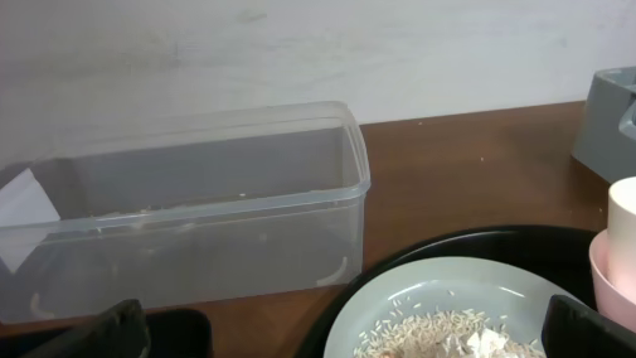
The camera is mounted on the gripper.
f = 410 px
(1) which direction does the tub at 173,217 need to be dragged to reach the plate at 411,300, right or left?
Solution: Right.
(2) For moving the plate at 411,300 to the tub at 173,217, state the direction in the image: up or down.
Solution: Up.
